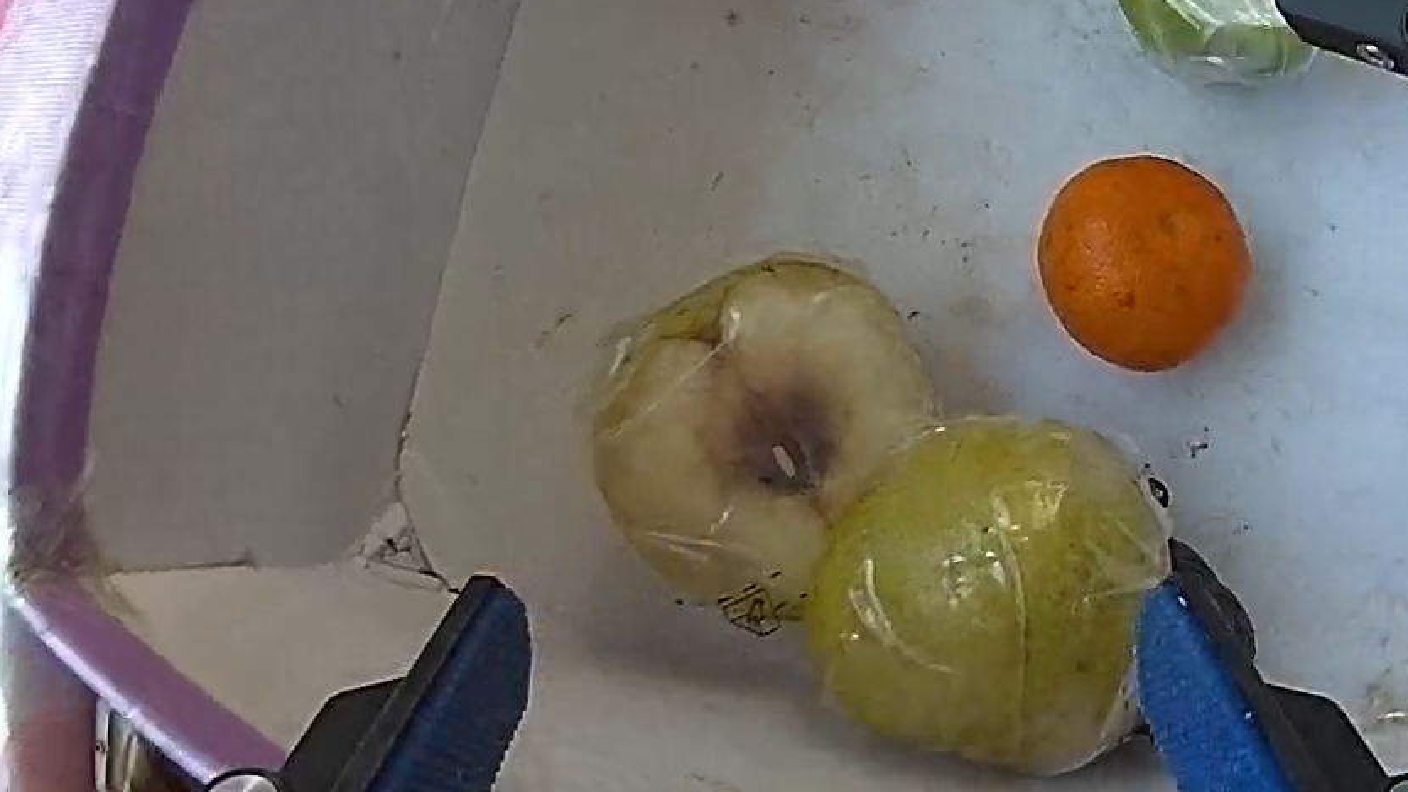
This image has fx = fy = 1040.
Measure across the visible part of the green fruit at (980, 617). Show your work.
Physical span ≈ 5.4 cm
Opposite edges: (951, 752), (1023, 422)
Apparent span = √((1023 − 951)² + (752 − 422)²) = 338 px
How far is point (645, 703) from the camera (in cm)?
17.3
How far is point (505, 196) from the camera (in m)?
0.22
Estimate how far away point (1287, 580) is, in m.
0.20
